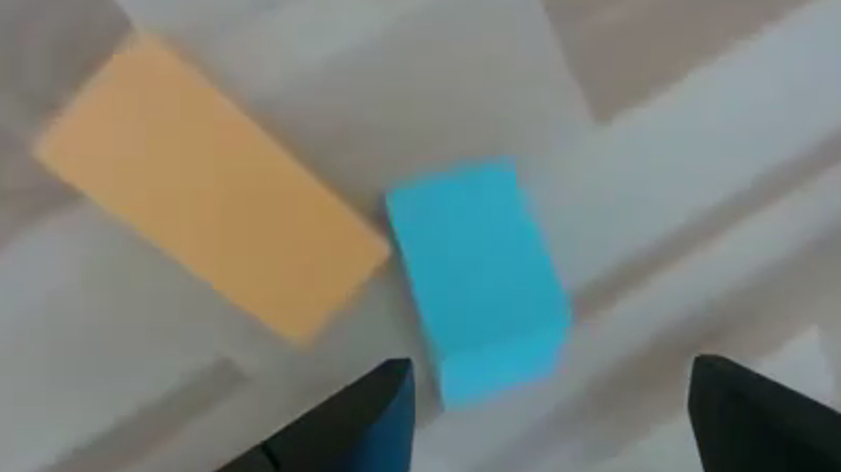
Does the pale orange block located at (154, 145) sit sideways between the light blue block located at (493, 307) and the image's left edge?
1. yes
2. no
1
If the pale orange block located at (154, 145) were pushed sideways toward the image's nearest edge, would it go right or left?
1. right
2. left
2
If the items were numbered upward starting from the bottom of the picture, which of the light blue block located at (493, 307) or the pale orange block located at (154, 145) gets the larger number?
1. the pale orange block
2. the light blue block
1
